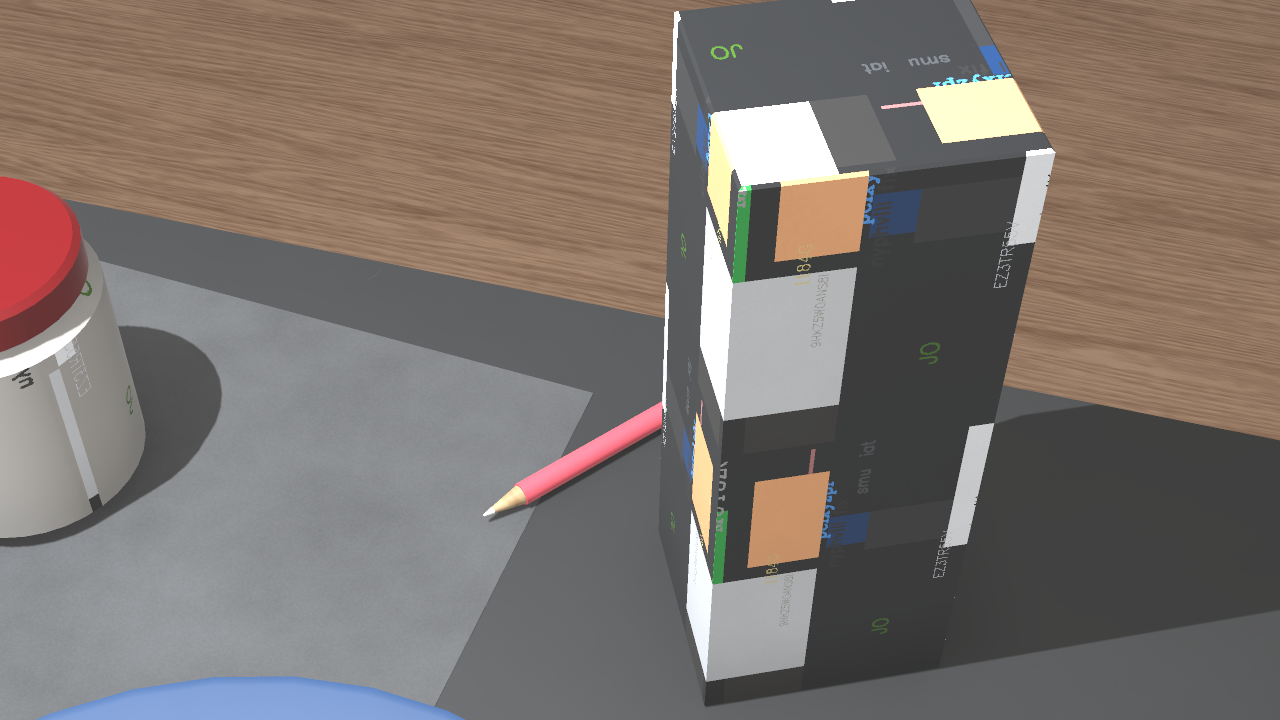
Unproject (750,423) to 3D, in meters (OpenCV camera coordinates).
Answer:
(0.027, 0.016, 0.453)

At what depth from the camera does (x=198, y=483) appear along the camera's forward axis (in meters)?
0.598

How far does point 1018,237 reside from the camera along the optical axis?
0.424m

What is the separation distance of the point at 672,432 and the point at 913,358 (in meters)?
0.104

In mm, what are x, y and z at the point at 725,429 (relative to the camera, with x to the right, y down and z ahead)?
(21, 17, 452)

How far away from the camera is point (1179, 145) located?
1850mm

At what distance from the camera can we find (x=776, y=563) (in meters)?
0.497

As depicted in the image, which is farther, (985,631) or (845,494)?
(985,631)

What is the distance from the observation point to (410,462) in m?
0.606

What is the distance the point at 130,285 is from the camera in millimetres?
663

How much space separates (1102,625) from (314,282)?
301mm

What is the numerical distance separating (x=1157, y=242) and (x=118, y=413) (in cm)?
135.3

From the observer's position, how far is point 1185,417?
1.592 meters

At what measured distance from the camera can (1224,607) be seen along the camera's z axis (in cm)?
56.9

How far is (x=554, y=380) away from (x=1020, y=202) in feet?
0.819

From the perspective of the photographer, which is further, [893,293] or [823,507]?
[823,507]

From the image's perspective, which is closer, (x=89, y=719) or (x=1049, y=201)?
(x=89, y=719)

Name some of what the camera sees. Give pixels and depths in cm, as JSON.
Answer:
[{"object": "box", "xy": [835, 328], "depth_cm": 43.4}]
